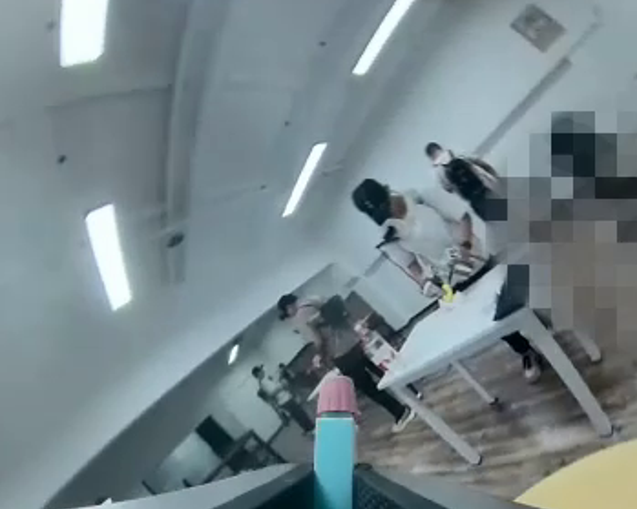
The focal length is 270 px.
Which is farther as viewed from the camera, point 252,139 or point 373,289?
point 373,289

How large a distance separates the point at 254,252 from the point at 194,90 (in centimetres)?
347.7

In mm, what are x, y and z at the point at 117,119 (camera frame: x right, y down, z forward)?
(-1867, -1363, 2286)

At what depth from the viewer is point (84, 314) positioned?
11.151 feet

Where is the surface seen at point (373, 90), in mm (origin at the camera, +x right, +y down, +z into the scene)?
(861, -2750, 4397)

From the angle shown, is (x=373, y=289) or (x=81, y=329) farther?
(x=373, y=289)

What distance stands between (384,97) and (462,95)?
4.221ft

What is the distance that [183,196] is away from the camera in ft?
11.069

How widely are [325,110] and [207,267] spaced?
10.747ft

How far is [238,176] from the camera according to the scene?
13.442 feet

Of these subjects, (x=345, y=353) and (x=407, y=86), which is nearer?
(x=345, y=353)

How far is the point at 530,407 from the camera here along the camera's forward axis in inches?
49.46

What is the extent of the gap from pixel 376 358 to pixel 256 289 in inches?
157.77

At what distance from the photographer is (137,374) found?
3333 mm

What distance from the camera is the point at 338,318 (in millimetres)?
2772

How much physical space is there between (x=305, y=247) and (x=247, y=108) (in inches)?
135.30

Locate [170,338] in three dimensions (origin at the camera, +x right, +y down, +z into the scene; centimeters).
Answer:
(-232.3, 121.4, 387.6)

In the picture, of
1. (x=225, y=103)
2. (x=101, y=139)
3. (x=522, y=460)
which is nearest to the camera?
(x=522, y=460)

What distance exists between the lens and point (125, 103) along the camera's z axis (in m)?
2.233

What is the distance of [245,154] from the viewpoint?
3898mm

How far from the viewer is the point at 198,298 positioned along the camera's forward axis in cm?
448.1

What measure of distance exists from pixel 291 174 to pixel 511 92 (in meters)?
3.618

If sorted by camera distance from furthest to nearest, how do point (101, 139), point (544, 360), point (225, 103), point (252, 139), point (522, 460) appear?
point (252, 139), point (225, 103), point (101, 139), point (544, 360), point (522, 460)
